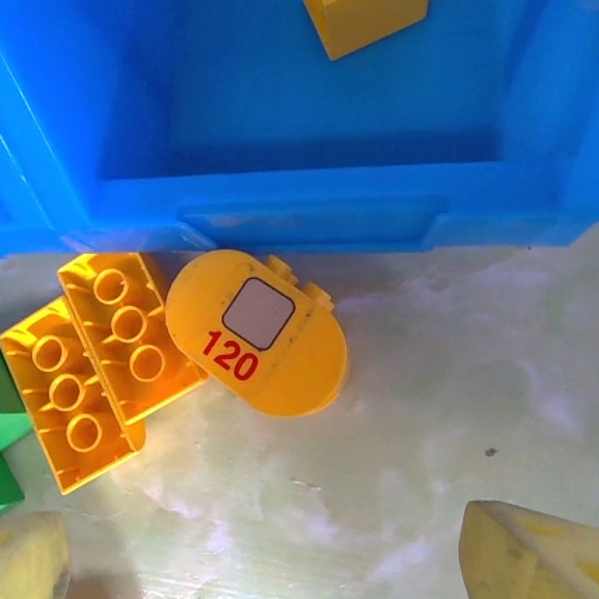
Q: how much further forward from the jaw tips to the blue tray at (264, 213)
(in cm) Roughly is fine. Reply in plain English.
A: About 8 centimeters, forward only.
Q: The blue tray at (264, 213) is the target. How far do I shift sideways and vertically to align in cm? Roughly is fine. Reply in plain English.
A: Go 0 centimeters right and 3 centimeters up.
